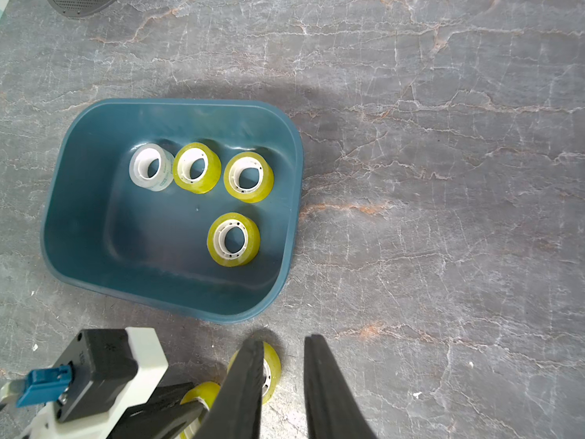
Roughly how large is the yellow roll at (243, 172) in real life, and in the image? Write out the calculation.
Actual size: about 5.1 cm
Edges: (231, 158), (265, 197)
Apparent size = sqrt((265 - 231)^2 + (197 - 158)^2) = 52 px
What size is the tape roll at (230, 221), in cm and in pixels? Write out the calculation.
Actual size: about 5.2 cm
Edges: (207, 239), (259, 239)
Apparent size = 259 - 207 = 52 px
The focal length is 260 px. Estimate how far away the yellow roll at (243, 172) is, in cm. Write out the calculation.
Distance from the camera = focal length * actual size / apparent size = 260 * 5.1 / 52 = 25.5 cm
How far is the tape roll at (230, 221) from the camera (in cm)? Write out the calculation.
Distance from the camera = focal length * actual size / apparent size = 260 * 5.2 / 52 = 26.0 cm
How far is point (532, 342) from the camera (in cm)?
20.3
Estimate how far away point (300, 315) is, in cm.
24.6
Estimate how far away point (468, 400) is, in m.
0.206
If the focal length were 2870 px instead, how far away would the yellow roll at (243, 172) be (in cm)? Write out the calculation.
Distance from the camera = focal length * actual size / apparent size = 2870 * 5.1 / 52 = 281.5 cm
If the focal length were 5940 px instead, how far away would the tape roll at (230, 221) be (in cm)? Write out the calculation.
Distance from the camera = focal length * actual size / apparent size = 5940 * 5.2 / 52 = 594.0 cm
